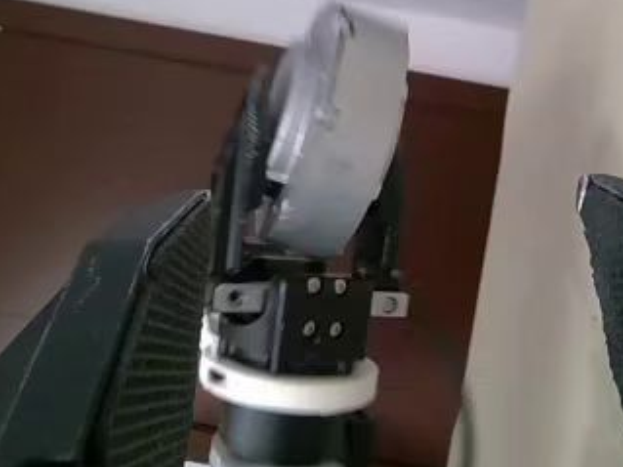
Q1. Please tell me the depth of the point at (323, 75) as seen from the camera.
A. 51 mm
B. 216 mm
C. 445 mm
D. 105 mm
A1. B. 216 mm

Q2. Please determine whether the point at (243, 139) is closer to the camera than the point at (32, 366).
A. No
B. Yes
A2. A. No

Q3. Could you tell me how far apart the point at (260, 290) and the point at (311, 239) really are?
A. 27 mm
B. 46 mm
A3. A. 27 mm

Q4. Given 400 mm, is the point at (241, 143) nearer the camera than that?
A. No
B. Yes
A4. B. Yes

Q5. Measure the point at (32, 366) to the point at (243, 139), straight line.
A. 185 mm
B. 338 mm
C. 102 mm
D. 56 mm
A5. A. 185 mm

